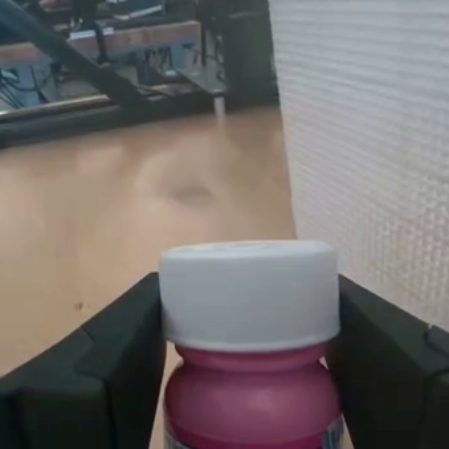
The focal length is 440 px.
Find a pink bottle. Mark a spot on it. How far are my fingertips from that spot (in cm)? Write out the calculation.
Where the fingertips would meet: pixel (250, 299), depth ≈ 10.9 cm
Pink bottle: pixel (249, 292), depth ≈ 8.0 cm
Ahead = object depth − fingertip depth = 8.0 − 10.9 = -2.9 cm
Right of the fingertips ≈ -0.3 cm
Down from the fingertips ≈ -0.6 cm
Straight-line distance = √(ahead² + right² + down²) = √((-2.9)² + (-0.3)² + (-0.6)²) = 3.0 cm
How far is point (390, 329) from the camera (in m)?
0.074
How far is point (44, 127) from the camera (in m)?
0.460
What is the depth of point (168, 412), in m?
0.085
